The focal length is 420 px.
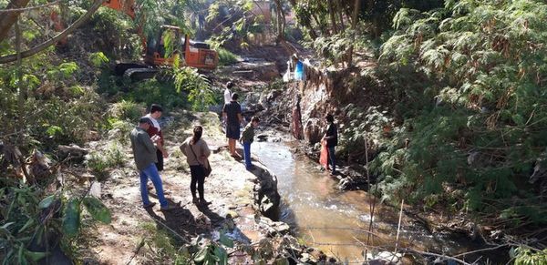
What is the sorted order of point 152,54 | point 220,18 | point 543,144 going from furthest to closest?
point 220,18, point 152,54, point 543,144

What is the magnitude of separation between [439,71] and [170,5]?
533 centimetres

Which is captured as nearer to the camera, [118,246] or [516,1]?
[118,246]

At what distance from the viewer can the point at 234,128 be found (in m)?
8.88

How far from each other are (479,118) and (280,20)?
966 cm

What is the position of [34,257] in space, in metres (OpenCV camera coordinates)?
(-1.98, 1.04, 3.47)

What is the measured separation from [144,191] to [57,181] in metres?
1.61

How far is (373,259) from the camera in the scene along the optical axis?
4.24m

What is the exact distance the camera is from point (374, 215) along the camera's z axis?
8312 mm

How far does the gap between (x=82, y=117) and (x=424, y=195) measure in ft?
23.7

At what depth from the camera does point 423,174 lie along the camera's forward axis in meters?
7.24

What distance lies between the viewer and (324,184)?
996 cm

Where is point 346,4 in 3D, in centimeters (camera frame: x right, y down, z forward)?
(226, -396, 1290)

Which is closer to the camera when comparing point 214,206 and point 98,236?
point 98,236

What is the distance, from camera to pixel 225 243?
138 inches

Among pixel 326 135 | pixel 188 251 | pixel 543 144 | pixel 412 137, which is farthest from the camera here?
pixel 326 135

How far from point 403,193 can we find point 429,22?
14.9ft

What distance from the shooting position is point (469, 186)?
7156 millimetres

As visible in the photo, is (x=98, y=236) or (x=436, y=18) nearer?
(x=98, y=236)

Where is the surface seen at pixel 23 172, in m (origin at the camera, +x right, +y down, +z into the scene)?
(-3.04, 0.49, 5.09)

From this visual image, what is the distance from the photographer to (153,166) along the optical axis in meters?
6.08

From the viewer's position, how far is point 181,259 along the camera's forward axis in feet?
12.8

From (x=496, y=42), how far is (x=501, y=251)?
347cm
